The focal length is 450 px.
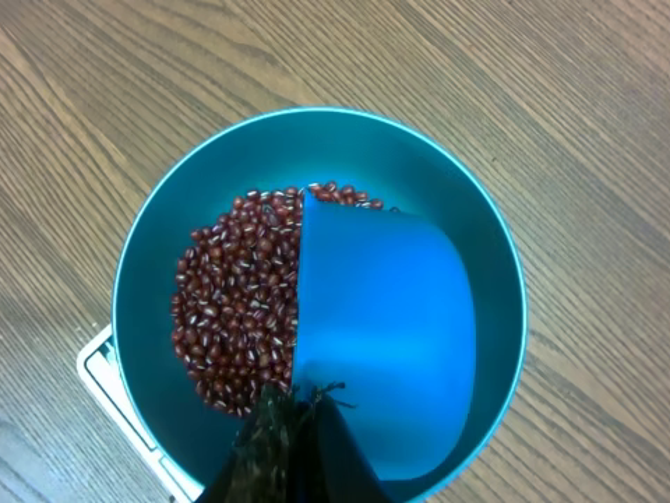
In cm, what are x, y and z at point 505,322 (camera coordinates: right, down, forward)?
(7.1, 3.0, 19.4)

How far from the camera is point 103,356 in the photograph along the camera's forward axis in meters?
0.261

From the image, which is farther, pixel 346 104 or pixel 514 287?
pixel 346 104

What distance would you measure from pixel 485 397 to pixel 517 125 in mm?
183

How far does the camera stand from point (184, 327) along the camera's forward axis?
0.711 feet

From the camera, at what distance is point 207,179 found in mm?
203

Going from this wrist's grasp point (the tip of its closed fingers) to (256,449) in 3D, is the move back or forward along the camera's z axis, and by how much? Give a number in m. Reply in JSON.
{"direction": "back", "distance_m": 0.029}

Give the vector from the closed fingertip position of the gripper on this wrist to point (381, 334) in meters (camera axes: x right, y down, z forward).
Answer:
(0.017, -0.014, 0.016)

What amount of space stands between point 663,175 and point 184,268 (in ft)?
0.977

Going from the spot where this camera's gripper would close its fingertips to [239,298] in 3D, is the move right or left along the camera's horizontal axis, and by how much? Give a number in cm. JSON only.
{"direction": "left", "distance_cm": 4.3}

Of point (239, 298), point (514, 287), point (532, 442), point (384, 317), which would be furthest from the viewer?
point (532, 442)

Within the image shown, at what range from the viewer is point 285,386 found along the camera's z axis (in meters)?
0.226

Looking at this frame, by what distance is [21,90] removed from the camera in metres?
0.291

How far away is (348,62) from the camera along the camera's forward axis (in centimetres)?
29.9

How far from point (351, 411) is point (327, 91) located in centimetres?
23.7

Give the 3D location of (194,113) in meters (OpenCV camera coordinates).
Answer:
(-0.093, -0.091, 0.293)

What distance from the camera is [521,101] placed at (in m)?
0.299

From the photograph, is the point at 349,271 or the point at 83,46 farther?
the point at 83,46

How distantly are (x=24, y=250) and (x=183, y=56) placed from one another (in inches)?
6.52

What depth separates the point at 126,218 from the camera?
0.285m

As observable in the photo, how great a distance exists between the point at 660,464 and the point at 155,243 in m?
0.314

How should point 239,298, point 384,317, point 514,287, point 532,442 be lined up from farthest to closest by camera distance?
point 532,442
point 239,298
point 514,287
point 384,317

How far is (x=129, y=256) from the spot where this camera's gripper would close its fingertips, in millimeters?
123

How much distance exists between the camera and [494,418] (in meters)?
0.181

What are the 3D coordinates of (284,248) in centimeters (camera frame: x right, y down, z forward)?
(-2.6, -0.2, 23.2)

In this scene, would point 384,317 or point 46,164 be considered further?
point 46,164

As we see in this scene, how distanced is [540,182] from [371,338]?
0.231 meters
